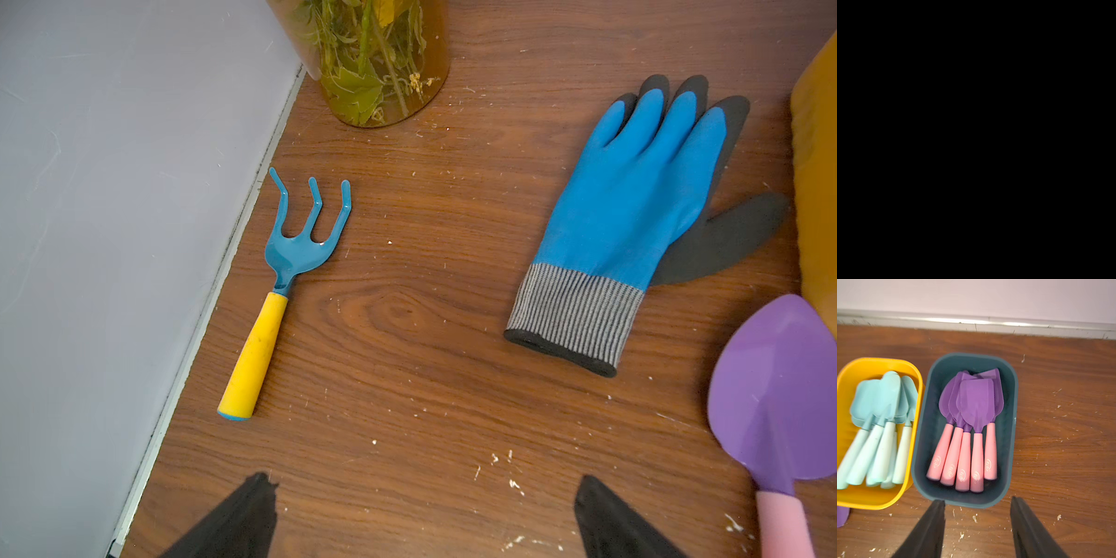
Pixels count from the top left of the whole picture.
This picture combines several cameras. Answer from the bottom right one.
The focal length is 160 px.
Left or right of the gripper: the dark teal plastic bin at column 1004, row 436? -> right
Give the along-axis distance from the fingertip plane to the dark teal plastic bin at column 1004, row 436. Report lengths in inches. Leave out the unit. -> 8.0
